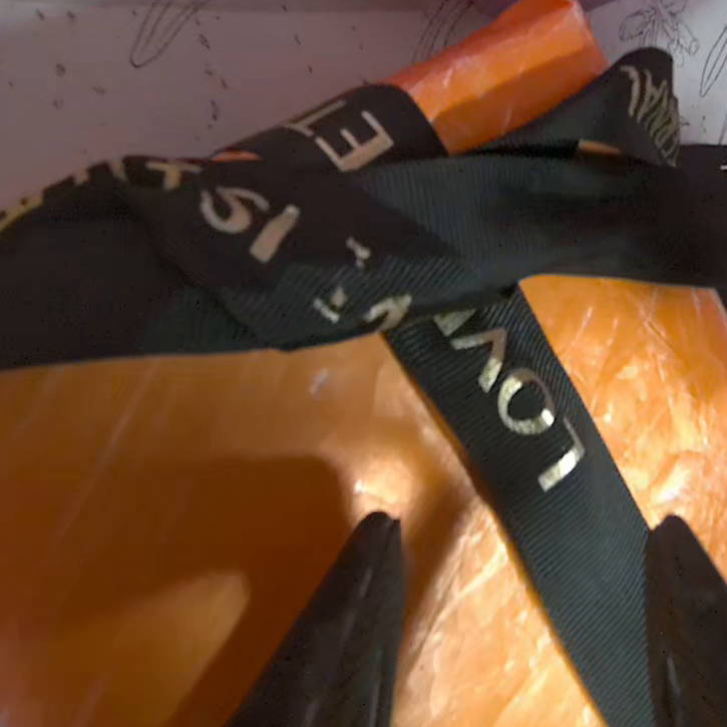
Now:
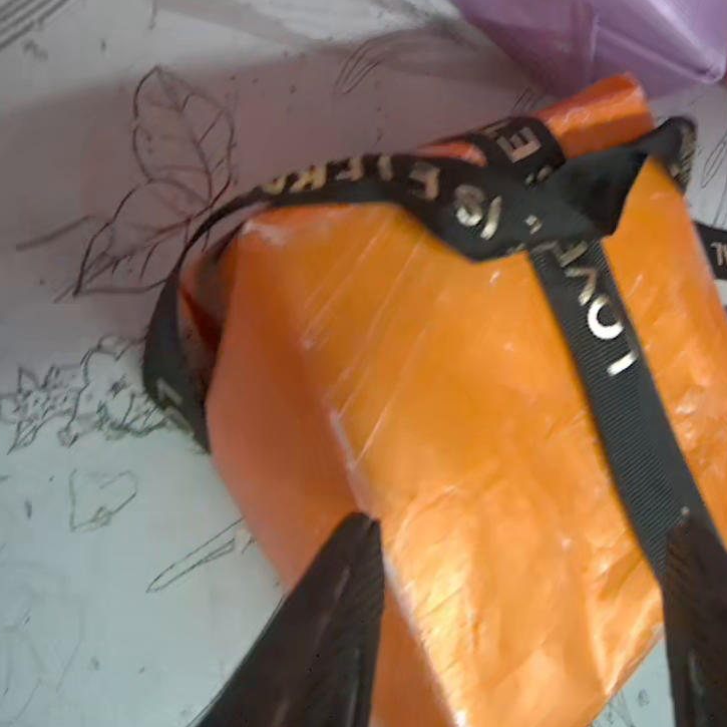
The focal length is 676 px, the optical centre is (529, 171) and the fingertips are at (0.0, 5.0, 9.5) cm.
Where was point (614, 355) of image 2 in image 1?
[547, 456]
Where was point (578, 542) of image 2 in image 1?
out of view
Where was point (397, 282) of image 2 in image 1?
[116, 437]
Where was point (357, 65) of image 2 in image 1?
[166, 15]
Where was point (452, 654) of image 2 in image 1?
out of view
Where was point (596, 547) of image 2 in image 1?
out of view
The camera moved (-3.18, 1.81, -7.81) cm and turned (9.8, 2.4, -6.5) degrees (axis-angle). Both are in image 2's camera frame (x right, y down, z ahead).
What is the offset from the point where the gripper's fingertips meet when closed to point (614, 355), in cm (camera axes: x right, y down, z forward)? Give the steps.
Match in image 1: (547, 456)
Lens distortion: small
With the camera's turn undone = (547, 456) rotated by (-9.8, -2.4, 6.5) degrees = (477, 603)
Parallax in y = 603 − 355 = 248 px
Pixels from centre = 603 − 171 = 432 px
Depth = (focal length × move down − pixels from centre × move ahead) / parallax = (676 × 1.81 − 432 × (-7.81)) / 248 = (1223.56 − (-3373.92)) / 248 = 4597.48 / 248 = 18.5 cm
Right of the camera ≈ 2.3 cm
Down from the camera ≈ 4.7 cm
From the fingertips = (right, down, depth) − fingertips = (2.3, 4.7, 18.5) − (0.0, 5.0, 9.5) = (2.3, -0.3, 9.0) cm
Between the fingers? no
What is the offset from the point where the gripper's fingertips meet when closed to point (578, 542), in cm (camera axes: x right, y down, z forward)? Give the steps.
Match in image 1: out of view, so can't triangulate
Depth ≈ 16.7 cm
Right of the camera ≈ 1.2 cm
Down from the camera ≈ 8.6 cm
From the fingertips = (right, down, depth) − fingertips = (1.2, 8.6, 16.7) − (0.0, 5.0, 9.5) = (1.2, 3.6, 7.2) cm
Between the fingers? no
